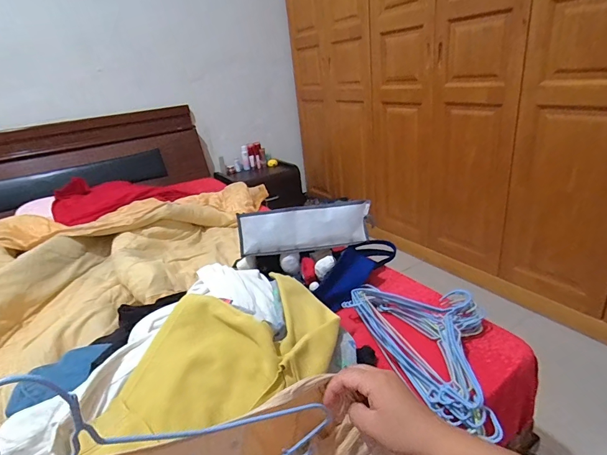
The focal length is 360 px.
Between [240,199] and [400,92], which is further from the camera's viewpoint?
[400,92]

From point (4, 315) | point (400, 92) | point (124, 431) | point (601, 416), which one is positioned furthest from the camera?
point (400, 92)

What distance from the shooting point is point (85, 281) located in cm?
121.4

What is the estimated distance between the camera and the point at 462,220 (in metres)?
1.845

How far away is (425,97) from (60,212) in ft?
6.087

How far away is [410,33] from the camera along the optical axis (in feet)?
5.656

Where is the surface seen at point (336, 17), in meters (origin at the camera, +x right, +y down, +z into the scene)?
(0.192, -1.209, 2.100)

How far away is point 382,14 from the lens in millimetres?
1839

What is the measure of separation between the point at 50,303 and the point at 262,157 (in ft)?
5.813

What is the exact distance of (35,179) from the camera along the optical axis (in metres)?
2.070

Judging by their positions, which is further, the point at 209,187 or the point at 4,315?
the point at 209,187

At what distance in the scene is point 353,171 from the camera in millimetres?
2412

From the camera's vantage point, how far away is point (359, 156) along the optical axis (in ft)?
7.665

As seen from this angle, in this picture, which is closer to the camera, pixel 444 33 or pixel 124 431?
pixel 124 431

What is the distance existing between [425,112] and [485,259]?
2.575 ft

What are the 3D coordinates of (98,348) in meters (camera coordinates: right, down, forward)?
(-0.342, 0.202, 0.608)

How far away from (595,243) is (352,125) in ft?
4.695

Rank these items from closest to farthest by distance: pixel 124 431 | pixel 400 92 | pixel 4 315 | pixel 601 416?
pixel 124 431
pixel 4 315
pixel 601 416
pixel 400 92

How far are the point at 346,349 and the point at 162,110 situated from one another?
214.4 centimetres

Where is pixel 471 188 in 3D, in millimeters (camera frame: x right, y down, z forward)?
(803, -189, 1742)

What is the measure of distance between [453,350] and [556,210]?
1.077 meters

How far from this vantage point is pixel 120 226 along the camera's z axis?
130.1 centimetres

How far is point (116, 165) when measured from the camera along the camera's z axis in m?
2.240
